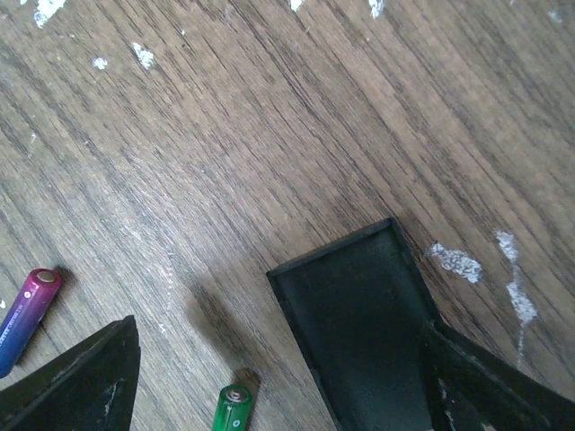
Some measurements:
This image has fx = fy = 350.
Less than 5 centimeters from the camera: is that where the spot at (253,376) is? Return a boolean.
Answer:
false
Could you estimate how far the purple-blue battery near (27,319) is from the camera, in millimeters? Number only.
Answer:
120
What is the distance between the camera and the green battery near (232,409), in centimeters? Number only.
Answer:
10.5
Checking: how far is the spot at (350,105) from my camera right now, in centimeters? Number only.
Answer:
10.3
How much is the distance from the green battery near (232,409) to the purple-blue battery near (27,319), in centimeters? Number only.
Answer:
7.8
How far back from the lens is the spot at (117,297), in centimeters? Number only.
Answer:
12.2
